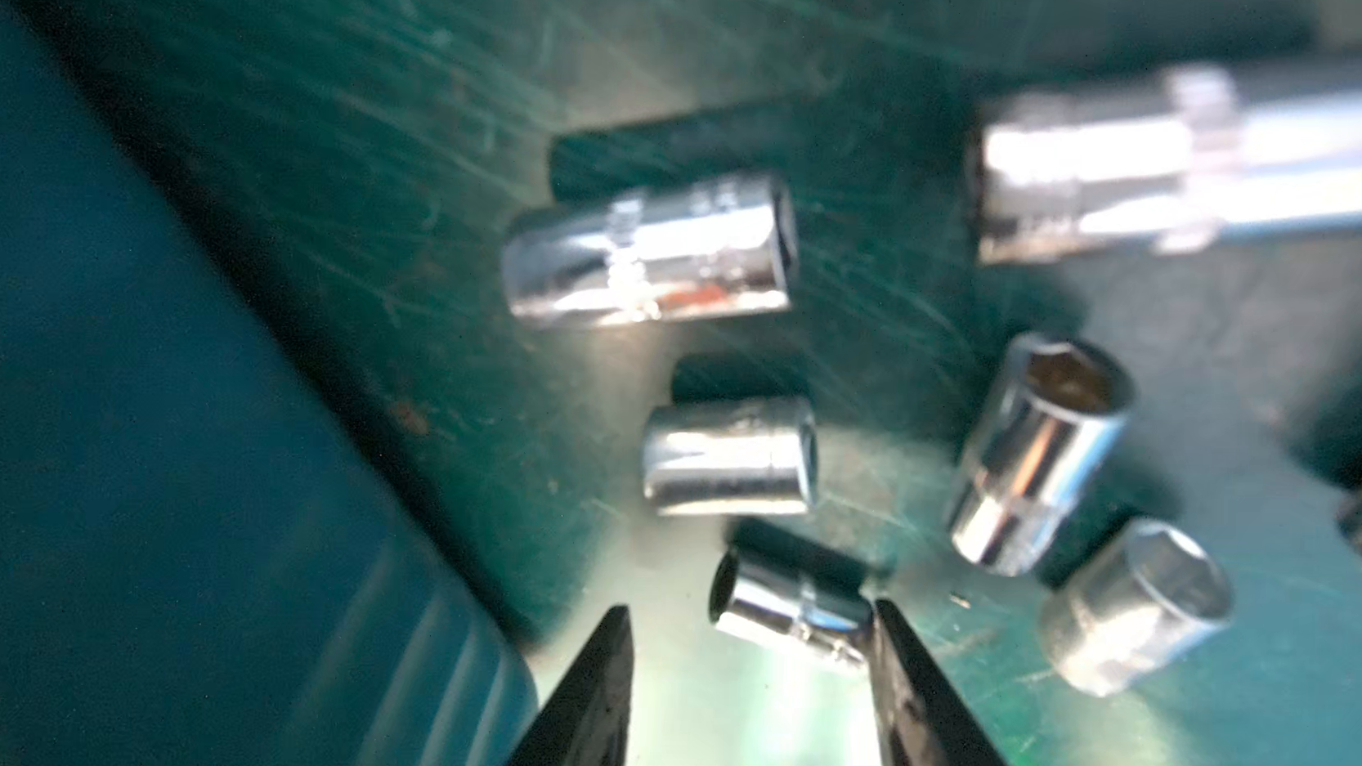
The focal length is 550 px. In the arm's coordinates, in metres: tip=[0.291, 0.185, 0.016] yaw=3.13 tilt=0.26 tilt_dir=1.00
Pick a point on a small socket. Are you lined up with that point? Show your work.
Small socket: pixel (790, 608)
Spot straight below the gripper: (747, 599)
Gap right in the image ≈ 0.008 m
Gap up in the image ≈ 0.016 m
Image right, in the arm's axes = (cos(yaw), sin(yaw)) = (cos(3.13), sin(3.13)) = (-1.000, 0.012)
Image up, in the arm's axes = (-sin(yaw), cos(yaw)) = (-0.012, -1.000)
Move = gap right × image right + gap up × image up = 0.008 × (-1.000, 0.012) + 0.016 × (-0.012, -1.000) = (-0.008, -0.016) m
Target = tip + move = (0.291, 0.185) + (-0.008, -0.016) = (0.283, 0.169) m
Distance to move = √((-0.008)² + (-0.016)²) = 0.018 m
Lined up (within 0.02 m)? 0.018 < 0.02, so yes
